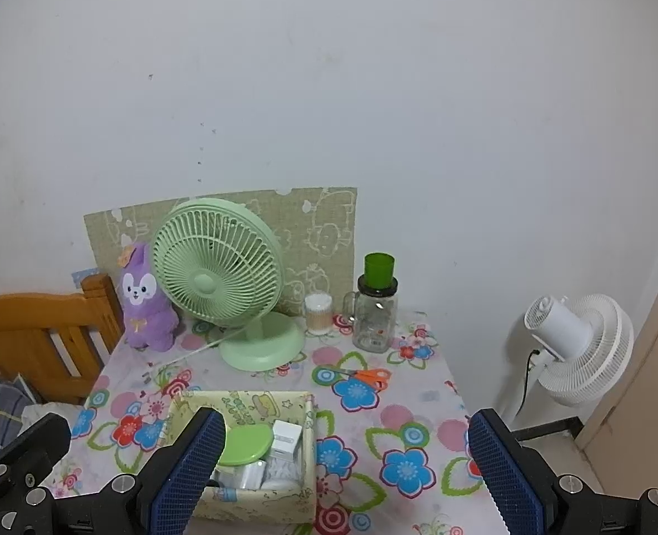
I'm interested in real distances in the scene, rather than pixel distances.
How far is point (101, 416) located from point (474, 274)?
0.849 m

Please report how much more distance separates the camera from point (543, 247) than from point (369, 79).
0.171 m

Please determine how far apart point (312, 480) and point (369, 79) are.
0.629 m

Point (312, 480) is it farther from camera than point (606, 179)? (yes/no)
no

At what distance from the camera does point (565, 376) appear?
0.625 m

What's the distance to point (101, 416) from the camera position?
0.485 m

